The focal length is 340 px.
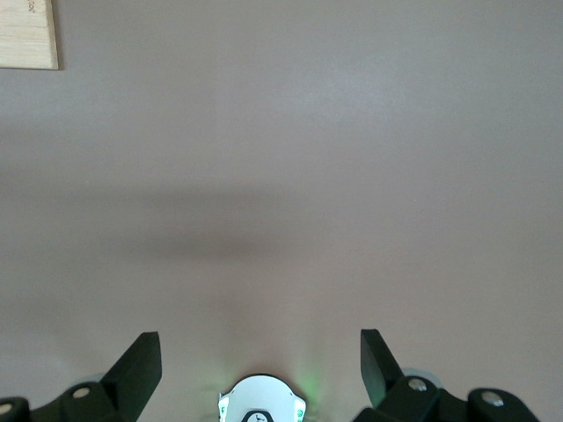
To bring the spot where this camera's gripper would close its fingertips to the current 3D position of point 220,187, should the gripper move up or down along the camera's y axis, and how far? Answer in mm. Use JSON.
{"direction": "up", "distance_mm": 106}

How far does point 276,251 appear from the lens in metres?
0.67

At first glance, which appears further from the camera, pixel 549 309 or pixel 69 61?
pixel 549 309

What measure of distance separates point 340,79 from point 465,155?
26.4 centimetres

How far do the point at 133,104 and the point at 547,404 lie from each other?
3.420ft

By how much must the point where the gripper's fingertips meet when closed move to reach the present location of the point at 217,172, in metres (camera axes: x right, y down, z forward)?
(-0.113, -0.134, 0.473)

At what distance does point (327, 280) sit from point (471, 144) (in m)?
0.37

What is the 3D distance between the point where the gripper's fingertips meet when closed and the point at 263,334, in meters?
0.58

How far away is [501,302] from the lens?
2.216ft

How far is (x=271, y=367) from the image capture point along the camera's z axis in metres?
0.73

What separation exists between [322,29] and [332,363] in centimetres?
65.2

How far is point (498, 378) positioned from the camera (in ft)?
2.35

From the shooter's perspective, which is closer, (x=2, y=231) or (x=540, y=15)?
(x=540, y=15)

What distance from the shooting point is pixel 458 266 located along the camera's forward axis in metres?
0.66

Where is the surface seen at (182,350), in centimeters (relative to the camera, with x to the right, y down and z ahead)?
(-21.9, 29.8, 73.2)

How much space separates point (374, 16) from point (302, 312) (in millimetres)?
562

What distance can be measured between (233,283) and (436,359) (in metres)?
0.46

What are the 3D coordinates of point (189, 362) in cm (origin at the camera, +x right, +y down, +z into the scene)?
(-20.5, 32.8, 73.9)

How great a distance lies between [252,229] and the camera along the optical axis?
661 mm

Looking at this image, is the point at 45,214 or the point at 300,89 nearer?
the point at 300,89

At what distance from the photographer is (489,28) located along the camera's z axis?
1.842 feet

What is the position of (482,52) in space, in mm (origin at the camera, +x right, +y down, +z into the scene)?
(336, -271, 570)

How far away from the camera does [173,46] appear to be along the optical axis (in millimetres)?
587

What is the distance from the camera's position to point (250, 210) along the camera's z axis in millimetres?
652

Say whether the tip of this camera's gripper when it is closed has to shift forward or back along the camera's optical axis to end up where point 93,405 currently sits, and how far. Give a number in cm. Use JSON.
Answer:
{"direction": "back", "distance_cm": 6.6}
